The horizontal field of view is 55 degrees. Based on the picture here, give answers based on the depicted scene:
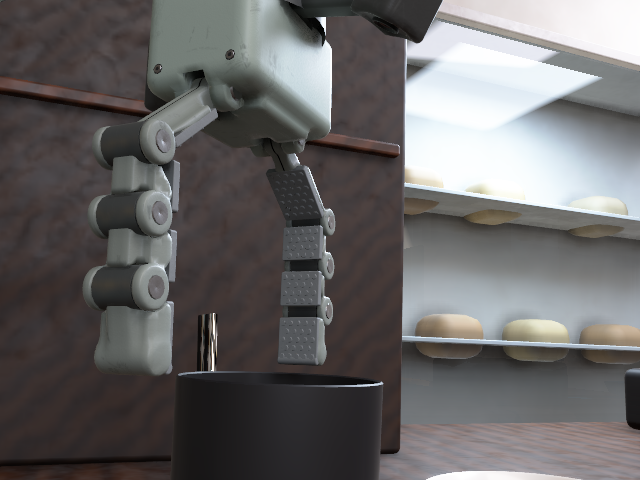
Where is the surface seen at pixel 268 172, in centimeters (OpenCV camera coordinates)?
(-2.6, -3.4, 31.2)

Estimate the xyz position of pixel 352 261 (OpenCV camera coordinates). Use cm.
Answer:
(4.9, 3.2, 91.5)

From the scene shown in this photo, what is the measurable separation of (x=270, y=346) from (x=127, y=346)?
26.27 inches

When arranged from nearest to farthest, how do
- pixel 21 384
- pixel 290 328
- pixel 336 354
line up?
pixel 290 328
pixel 21 384
pixel 336 354

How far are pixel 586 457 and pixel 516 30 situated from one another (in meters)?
1.15

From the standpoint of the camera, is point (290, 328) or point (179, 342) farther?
point (179, 342)

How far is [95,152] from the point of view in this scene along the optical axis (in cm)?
20.4

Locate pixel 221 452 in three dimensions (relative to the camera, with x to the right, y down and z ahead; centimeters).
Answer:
(-4.0, 8.7, 25.0)

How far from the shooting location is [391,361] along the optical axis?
91.6 centimetres

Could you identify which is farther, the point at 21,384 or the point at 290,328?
the point at 21,384

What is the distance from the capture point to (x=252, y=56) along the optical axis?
23.3cm

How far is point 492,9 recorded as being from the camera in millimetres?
2005

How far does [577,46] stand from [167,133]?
1.78 meters

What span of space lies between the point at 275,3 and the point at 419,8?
0.198 feet

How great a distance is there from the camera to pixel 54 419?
0.74 metres

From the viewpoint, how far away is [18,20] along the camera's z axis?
2.585ft

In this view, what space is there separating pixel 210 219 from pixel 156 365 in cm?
66.2

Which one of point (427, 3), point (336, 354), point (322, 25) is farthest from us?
point (336, 354)

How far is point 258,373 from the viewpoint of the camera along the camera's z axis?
344 millimetres

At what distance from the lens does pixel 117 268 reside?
19.6 centimetres

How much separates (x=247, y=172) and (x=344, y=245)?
0.18m

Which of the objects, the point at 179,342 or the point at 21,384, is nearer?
the point at 21,384

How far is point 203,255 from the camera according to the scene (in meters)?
0.83
